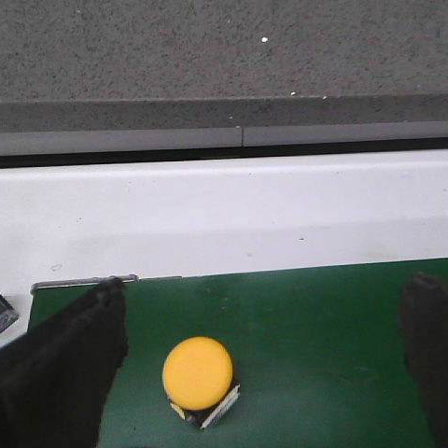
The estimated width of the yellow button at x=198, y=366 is 4 cm.
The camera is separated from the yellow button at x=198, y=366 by 28 cm.
